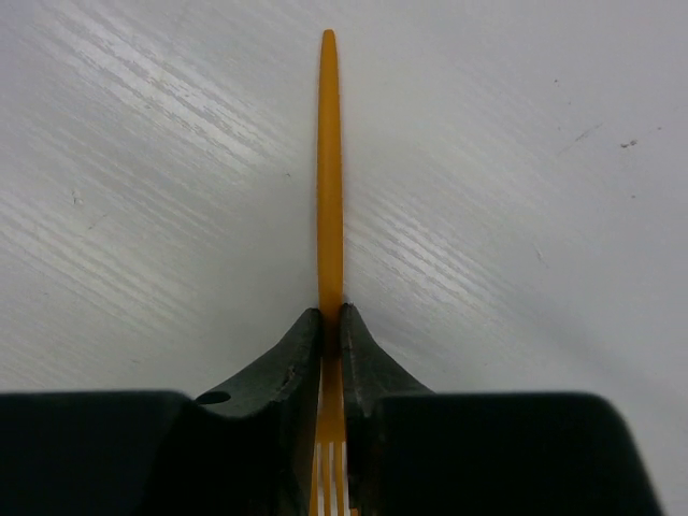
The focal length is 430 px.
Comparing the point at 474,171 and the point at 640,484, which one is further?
the point at 474,171

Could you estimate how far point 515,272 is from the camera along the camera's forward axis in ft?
0.508

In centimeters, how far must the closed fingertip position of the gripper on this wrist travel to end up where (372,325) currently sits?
3.1

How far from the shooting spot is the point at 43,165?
131mm

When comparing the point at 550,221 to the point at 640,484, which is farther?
the point at 550,221

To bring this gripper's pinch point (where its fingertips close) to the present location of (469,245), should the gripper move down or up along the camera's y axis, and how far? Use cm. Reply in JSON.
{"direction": "up", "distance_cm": 2.5}

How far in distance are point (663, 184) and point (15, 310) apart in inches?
9.07

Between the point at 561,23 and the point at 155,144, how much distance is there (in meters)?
0.138

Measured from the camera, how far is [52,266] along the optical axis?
0.449 ft

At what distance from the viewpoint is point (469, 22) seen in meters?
0.136

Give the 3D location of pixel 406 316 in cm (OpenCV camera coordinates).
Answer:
(2.2, 2.0, 15.4)

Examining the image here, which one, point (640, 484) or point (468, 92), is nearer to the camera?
point (640, 484)

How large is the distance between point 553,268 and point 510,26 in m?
0.085

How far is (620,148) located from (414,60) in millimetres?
81

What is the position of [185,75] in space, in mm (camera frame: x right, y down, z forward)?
(-50, -57, 130)

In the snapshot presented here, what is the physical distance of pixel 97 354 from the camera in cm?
14.4

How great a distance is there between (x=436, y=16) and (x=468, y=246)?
7.6 centimetres

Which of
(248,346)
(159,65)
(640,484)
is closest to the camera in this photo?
(640,484)

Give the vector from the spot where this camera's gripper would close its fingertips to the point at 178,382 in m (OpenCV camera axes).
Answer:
(-0.054, 0.024, 0.000)

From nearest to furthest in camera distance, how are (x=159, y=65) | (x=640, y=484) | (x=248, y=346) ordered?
(x=640, y=484), (x=159, y=65), (x=248, y=346)

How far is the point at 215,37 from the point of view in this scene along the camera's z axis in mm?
129

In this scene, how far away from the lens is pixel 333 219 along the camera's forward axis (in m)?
0.142

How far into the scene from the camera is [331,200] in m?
0.141

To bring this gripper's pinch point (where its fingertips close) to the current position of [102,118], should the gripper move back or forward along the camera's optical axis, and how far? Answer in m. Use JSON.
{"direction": "back", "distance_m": 0.019}

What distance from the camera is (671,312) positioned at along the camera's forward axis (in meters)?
0.165

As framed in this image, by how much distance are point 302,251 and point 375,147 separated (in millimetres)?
42

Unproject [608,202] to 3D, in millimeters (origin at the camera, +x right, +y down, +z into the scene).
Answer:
(96, -21, 153)
